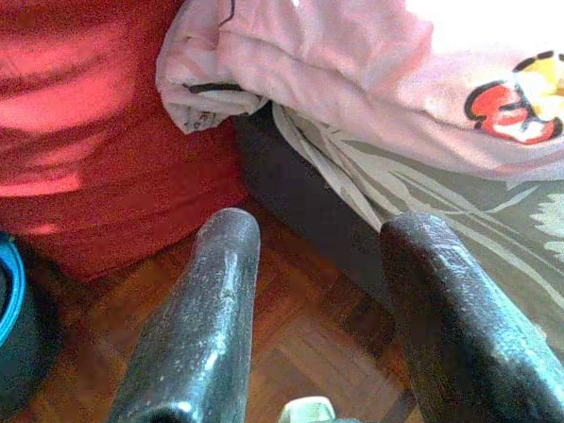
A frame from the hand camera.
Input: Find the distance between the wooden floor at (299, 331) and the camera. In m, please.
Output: 0.583
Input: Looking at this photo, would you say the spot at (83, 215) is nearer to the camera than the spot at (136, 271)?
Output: Yes.
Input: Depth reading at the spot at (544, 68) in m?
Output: 0.215
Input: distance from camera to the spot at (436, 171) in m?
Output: 0.300
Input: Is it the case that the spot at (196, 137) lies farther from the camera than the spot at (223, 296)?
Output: Yes.
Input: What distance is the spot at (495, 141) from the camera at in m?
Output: 0.224
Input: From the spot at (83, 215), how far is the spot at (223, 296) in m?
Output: 0.473
